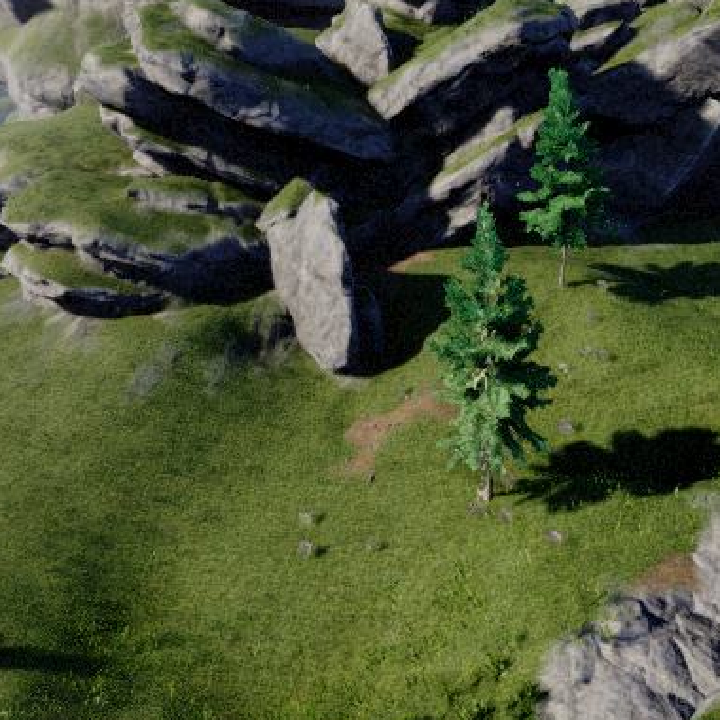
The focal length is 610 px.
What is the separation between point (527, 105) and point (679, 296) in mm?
13202

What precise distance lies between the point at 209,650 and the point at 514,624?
1023cm

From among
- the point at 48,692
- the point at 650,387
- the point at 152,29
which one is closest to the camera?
the point at 48,692

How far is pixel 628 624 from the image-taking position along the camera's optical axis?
15.0m

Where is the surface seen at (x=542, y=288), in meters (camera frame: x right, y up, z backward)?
(9.62, 3.81, -30.85)

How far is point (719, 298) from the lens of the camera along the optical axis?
28.3 m

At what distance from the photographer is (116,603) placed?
23.1 metres

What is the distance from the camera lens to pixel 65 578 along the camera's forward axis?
2355 centimetres

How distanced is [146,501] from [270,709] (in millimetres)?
10721

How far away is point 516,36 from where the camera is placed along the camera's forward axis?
29169 mm

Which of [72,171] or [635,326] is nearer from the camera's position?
[635,326]

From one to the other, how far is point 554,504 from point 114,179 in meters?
32.4

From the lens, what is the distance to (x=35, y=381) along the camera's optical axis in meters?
31.3

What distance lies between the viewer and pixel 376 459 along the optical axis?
26869mm

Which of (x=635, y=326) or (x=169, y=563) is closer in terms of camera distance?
(x=169, y=563)

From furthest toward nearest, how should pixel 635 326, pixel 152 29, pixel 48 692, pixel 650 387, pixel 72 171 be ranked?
pixel 72 171 > pixel 152 29 > pixel 635 326 > pixel 650 387 > pixel 48 692

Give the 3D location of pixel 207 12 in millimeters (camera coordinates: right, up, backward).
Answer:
(-8598, 19742, -32904)

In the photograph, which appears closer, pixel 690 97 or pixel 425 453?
pixel 425 453

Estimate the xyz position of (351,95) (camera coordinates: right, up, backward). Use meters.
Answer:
(-0.48, 15.95, -34.89)

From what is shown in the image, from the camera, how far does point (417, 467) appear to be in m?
25.7

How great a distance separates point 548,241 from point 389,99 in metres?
12.8

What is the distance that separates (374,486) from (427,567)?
4.98 meters

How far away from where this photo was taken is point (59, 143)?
42.7 m
